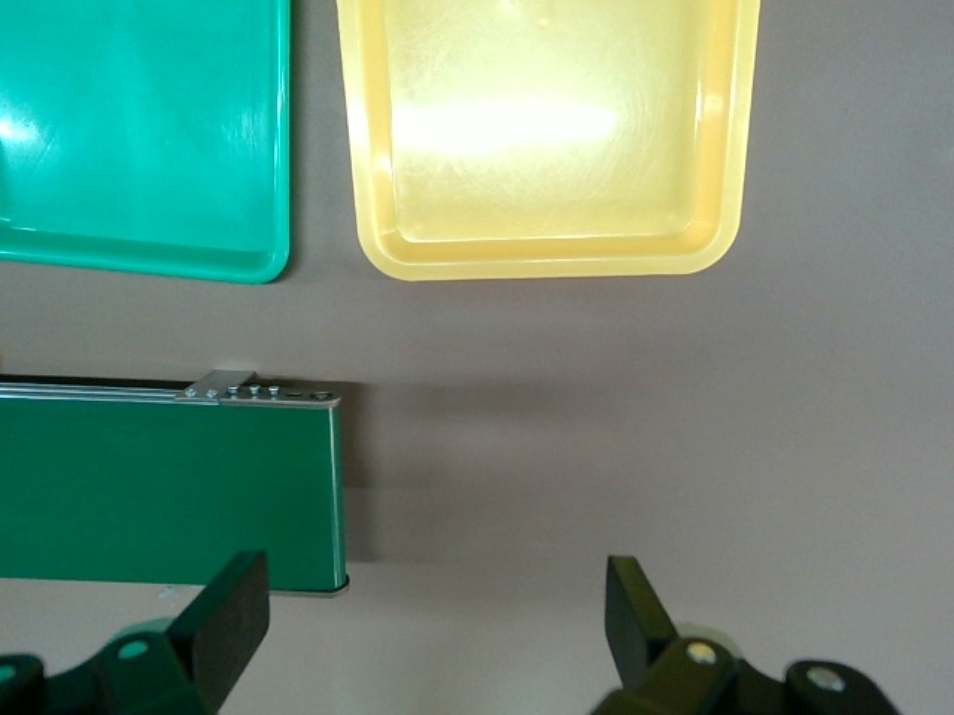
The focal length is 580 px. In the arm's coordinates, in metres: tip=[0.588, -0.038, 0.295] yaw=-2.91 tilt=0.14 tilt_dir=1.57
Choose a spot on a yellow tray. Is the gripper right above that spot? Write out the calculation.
Yellow tray: at (538, 137)
Where the gripper would land: (475, 340)
Error right in the picture ~ 0.047 m
Error up in the picture ~ 0.149 m
Picture right, in the arm's axes = (cos(yaw), sin(yaw)) = (cos(-2.91), sin(-2.91)) = (-0.973, -0.230)
Picture up, in the arm's axes = (-sin(yaw), cos(yaw)) = (0.230, -0.973)
Move = error right * picture right + error up * picture up = 0.047 * (-0.973, -0.230) + 0.149 * (0.230, -0.973) = (-0.011, -0.156) m
Target = tip + move = (0.588, -0.038) + (-0.011, -0.156) = (0.577, -0.194) m
Length of the move = sqrt((-0.011)**2 + (-0.156)**2) = 0.156 m
Lined up (within 0.02 m)? 0.156 >= 0.02, so no
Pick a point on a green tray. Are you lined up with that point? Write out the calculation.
Green tray: at (143, 107)
Where the gripper would land: (475, 340)
Error right in the picture ~ -0.235 m
Error up in the picture ~ 0.174 m
Picture right, in the arm's axes = (cos(yaw), sin(yaw)) = (cos(-2.91), sin(-2.91)) = (-0.973, -0.230)
Picture up, in the arm's axes = (-sin(yaw), cos(yaw)) = (0.230, -0.973)
Move = error right * picture right + error up * picture up = -0.235 * (-0.973, -0.230) + 0.174 * (0.230, -0.973) = (0.269, -0.115) m
Target = tip + move = (0.588, -0.038) + (0.269, -0.115) = (0.857, -0.153) m
Length of the move = sqrt(0.269**2 + (-0.115)**2) = 0.293 m
Lined up (within 0.02 m)? 0.293 >= 0.02, so no
